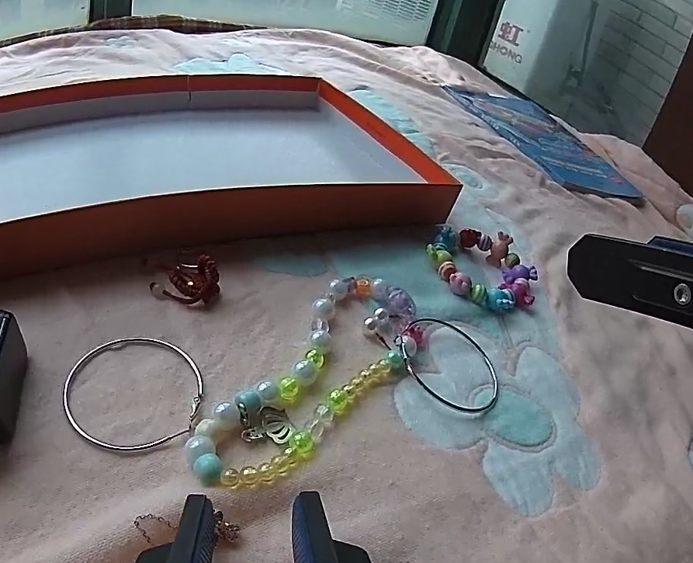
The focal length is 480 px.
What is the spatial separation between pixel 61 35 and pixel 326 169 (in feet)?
1.453

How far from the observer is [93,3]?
0.502 metres

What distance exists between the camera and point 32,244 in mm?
168

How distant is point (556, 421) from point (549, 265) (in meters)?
0.136

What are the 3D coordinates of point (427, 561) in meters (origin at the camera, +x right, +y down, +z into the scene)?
(0.029, 0.084, 0.128)

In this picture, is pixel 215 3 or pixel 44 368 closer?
pixel 44 368

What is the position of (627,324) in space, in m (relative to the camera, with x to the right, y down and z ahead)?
(0.189, 0.018, 0.279)

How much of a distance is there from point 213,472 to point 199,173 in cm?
19.5

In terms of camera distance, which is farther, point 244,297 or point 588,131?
point 588,131

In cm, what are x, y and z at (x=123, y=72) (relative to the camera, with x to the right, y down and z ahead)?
(-20.9, -22.3, 41.4)

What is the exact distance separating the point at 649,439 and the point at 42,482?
0.880ft

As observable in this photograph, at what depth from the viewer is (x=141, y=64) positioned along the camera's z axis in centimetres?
44.0

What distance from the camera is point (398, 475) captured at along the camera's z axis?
152 mm

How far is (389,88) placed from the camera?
53.6cm

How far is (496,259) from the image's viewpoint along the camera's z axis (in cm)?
28.0

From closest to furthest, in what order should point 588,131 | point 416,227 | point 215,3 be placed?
point 416,227 < point 215,3 < point 588,131

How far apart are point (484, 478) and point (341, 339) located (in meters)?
0.080

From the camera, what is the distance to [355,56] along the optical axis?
610mm

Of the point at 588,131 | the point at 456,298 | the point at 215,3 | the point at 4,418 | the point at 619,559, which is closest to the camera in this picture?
the point at 4,418

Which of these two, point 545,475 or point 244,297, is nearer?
point 545,475

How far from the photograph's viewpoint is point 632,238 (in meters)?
0.411

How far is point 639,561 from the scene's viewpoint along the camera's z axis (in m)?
0.143

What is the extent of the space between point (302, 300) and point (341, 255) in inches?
1.72
